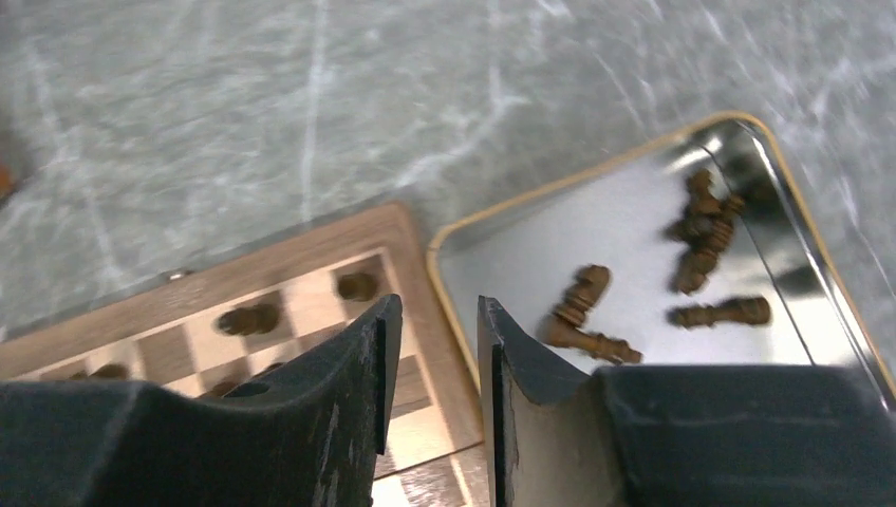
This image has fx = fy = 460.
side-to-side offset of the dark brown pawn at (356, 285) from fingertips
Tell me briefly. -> About 50 millimetres to the left, I think.
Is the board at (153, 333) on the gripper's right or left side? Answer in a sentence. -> I'm going with left.
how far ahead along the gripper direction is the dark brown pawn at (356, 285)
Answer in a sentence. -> It's 67 millimetres.
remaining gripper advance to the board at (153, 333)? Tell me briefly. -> 51 millimetres.
